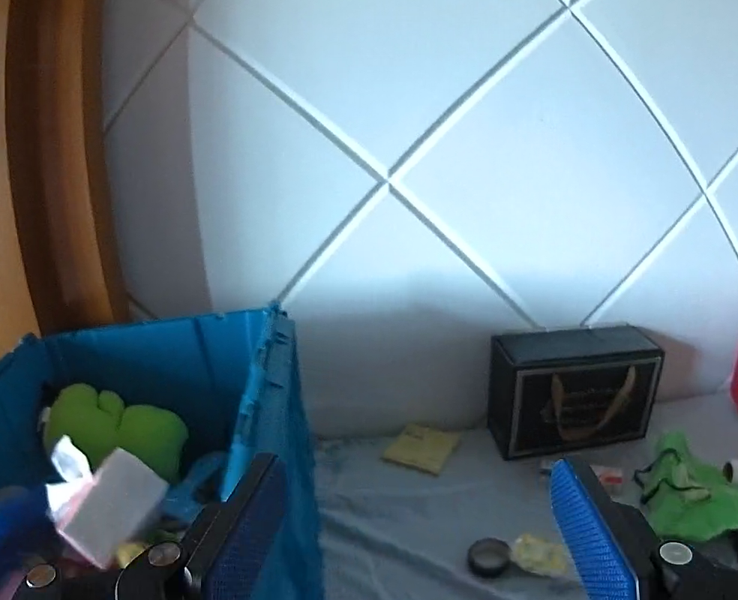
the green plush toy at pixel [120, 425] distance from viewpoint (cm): 53.3
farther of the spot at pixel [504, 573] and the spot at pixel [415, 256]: spot at pixel [415, 256]
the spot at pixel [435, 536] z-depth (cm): 56.4
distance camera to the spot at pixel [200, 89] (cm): 62.3
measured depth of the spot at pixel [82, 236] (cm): 57.7
